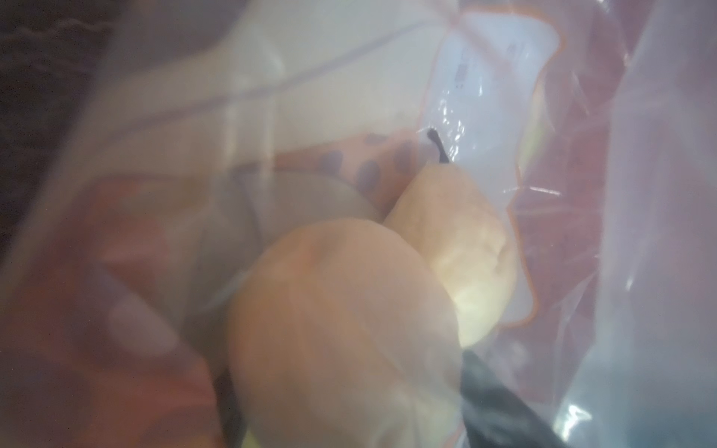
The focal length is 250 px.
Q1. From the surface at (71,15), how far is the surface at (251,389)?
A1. 98 mm

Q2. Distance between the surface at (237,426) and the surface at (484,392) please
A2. 73 mm

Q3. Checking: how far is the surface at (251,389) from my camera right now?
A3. 67 mm

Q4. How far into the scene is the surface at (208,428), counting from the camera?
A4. 69 mm

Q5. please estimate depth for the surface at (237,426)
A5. 71 mm

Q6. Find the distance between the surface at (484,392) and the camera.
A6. 76 mm

